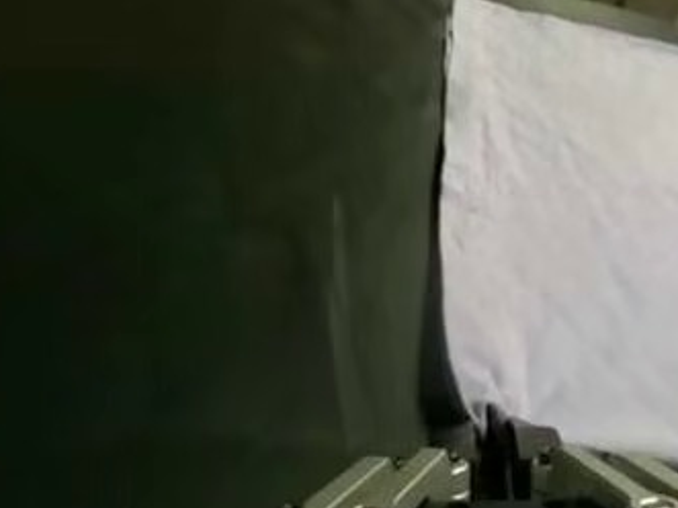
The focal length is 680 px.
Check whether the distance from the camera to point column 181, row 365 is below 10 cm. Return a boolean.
false
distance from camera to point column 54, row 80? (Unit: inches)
14.8 in
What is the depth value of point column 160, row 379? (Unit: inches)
9.4 in
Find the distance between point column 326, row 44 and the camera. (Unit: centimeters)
45.0 cm
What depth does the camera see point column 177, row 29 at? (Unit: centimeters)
43.7 cm
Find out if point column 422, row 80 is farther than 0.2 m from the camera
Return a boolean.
true
